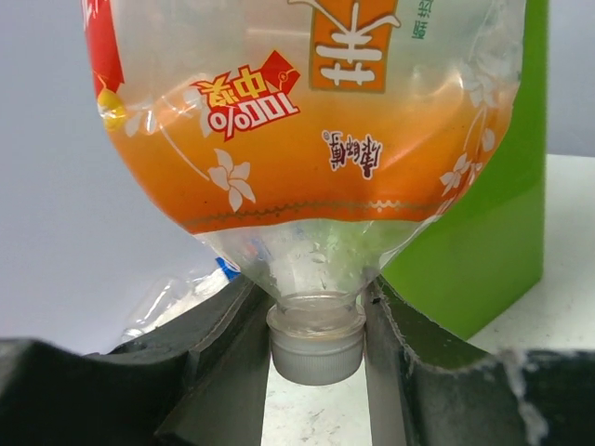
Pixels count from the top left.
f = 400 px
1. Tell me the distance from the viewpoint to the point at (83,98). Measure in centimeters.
62.8 cm
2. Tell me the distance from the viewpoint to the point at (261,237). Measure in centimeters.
9.3 cm
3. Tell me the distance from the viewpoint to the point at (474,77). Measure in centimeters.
8.3 cm
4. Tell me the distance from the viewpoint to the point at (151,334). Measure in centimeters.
8.5 cm
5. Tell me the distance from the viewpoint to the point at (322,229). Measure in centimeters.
9.1 cm
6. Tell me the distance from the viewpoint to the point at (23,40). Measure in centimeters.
57.1 cm
